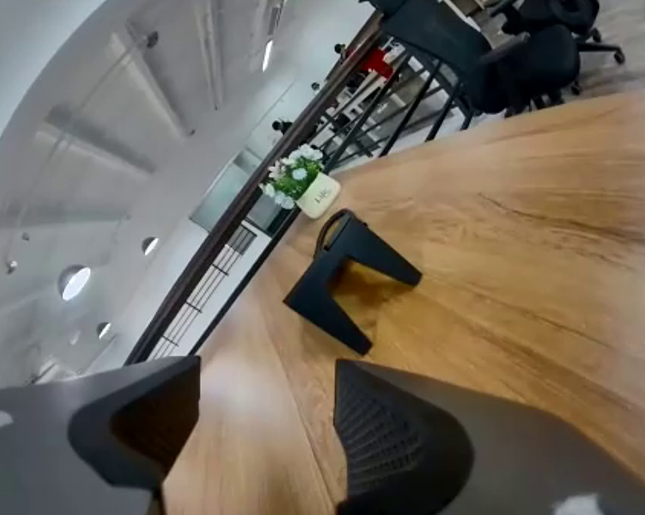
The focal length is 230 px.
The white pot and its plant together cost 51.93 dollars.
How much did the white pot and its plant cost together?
51.93 dollars
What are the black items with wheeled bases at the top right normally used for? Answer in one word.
Sitting
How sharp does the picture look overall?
It looks somewhat soft, with fine details smeared.
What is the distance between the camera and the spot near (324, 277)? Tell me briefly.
The camera is 248 millimetres from the spot near (324, 277).
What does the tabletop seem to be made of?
It looks like wood or a wood-effect laminate.
